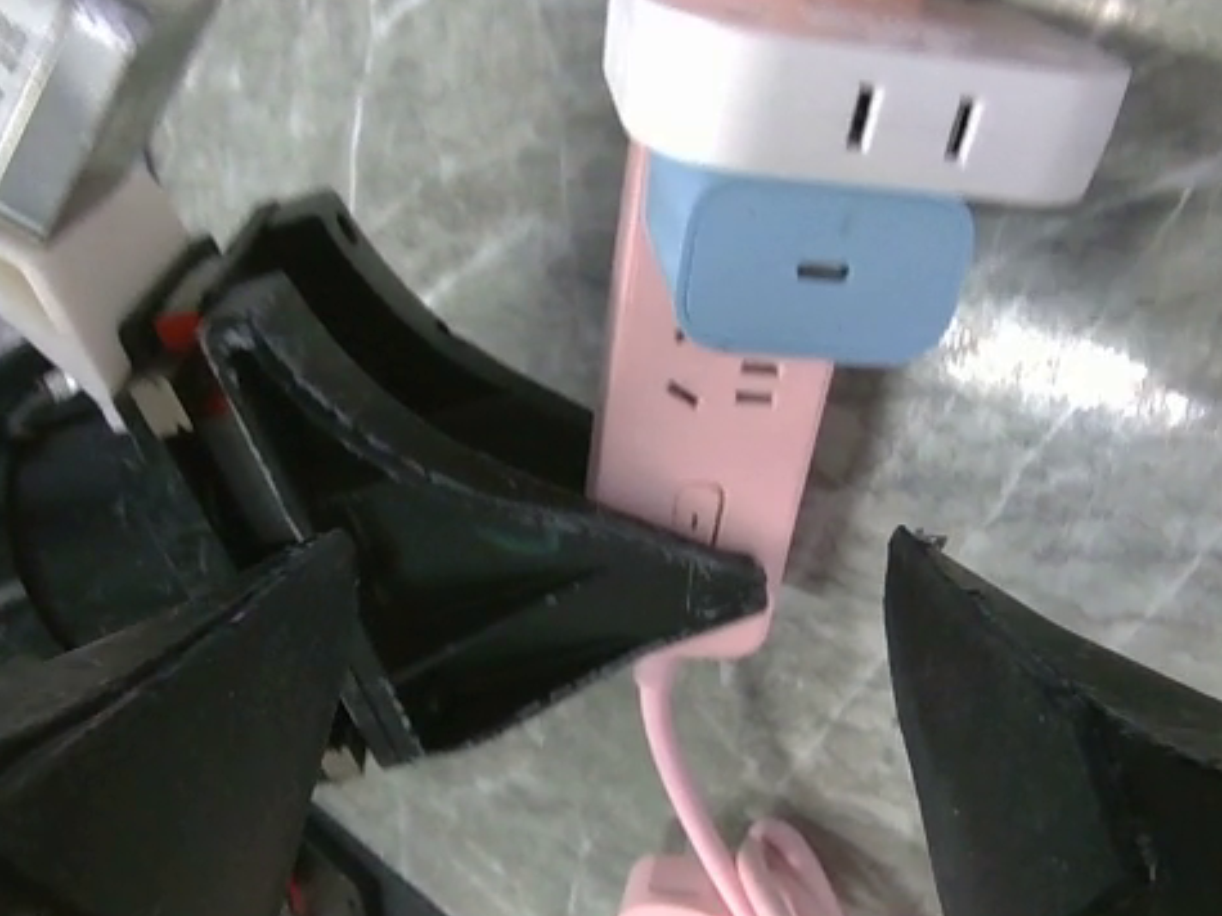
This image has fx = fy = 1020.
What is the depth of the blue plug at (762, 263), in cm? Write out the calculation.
Actual span ≈ 4.4 cm
Opposite edges: (656, 248), (959, 291)
Span in the image = √((959 - 656)² + (291 - 248)²) = 306 px
Distance = focal length × actual span / span in the image = 1020 × 4.4 / 306 = 14.7 cm
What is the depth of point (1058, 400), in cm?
19.2
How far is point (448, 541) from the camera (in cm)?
19.4
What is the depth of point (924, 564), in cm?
12.8
